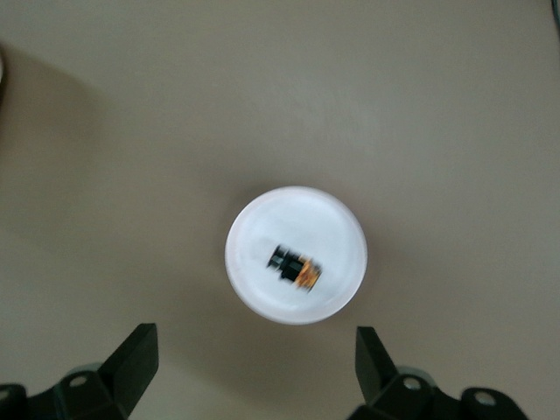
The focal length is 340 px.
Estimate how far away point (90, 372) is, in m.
0.111
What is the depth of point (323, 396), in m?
0.478
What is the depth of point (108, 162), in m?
0.472
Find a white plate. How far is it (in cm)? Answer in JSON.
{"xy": [302, 219], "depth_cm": 44.1}
